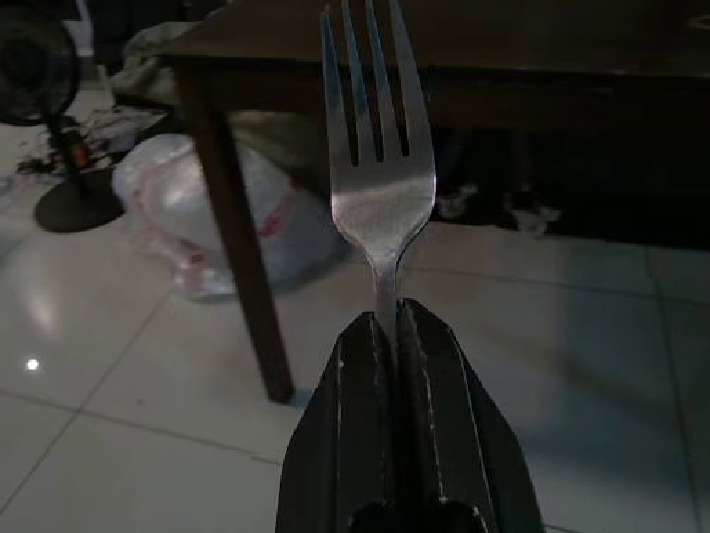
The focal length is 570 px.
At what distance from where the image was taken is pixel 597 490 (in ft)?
2.889

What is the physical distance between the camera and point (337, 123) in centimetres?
13.3

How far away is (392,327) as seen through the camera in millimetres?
102

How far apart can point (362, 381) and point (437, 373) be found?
0.43 inches

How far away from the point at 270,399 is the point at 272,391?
42mm

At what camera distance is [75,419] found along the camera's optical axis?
1081mm

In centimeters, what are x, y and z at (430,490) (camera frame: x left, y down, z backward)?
(-0.9, 2.7, -6.8)

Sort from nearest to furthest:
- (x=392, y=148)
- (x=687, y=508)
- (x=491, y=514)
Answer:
(x=491, y=514), (x=392, y=148), (x=687, y=508)

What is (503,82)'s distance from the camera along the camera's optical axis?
49.5 cm

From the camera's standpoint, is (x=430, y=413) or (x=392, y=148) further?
(x=392, y=148)

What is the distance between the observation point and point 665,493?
862 millimetres

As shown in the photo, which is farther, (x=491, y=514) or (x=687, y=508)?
(x=687, y=508)

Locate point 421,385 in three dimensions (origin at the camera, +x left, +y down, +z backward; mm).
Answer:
(-10, 17, -81)

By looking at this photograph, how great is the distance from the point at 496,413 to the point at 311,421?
26mm

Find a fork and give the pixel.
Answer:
(376, 158)

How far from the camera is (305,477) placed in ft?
0.237

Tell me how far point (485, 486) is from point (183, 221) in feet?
3.940

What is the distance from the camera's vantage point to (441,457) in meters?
0.070
